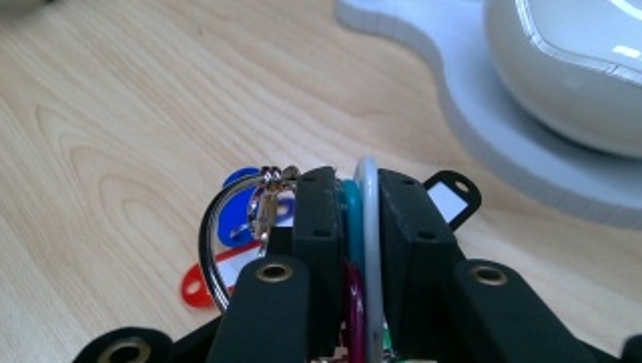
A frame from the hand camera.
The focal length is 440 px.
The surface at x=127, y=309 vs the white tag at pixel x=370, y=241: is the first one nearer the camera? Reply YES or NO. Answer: NO
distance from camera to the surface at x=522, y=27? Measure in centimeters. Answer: 16
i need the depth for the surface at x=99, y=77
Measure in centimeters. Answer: 27
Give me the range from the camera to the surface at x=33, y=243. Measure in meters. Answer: 0.20
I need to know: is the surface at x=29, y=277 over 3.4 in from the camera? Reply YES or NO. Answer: YES
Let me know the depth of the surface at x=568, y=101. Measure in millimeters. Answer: 162
